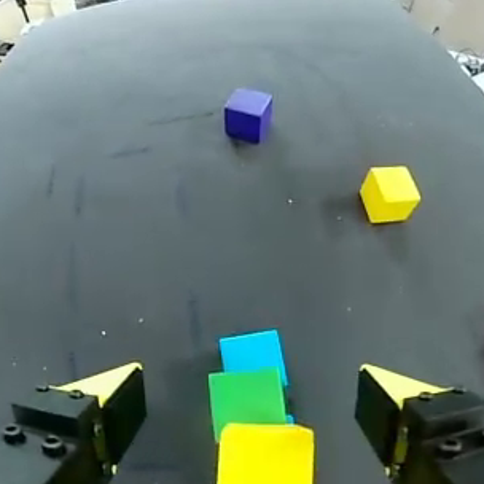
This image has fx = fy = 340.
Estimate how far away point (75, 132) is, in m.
0.279
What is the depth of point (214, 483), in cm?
15.7
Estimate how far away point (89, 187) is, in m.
0.249
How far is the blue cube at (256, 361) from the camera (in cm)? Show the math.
Actual size: about 3.0 cm
Edges: (224, 367), (282, 357)
Size in the image = sqrt((282 - 224)^2 + (367 - 357)^2) = 59 px
Depth = focal length * actual size / size in the image = 340 * 3.0 / 59 = 17.3 cm
